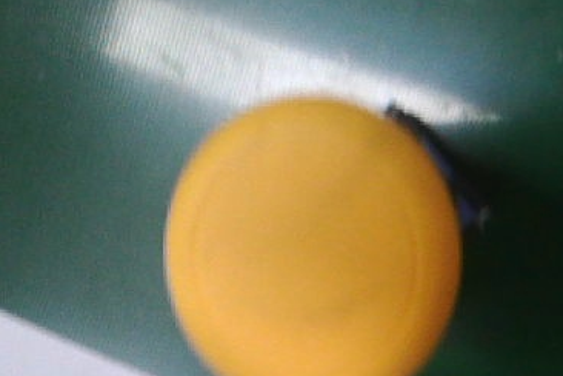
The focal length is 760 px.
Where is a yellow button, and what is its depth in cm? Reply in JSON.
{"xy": [314, 230], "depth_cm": 10.1}
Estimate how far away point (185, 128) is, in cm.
17.1
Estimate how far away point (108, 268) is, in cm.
17.8
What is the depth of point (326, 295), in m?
0.10
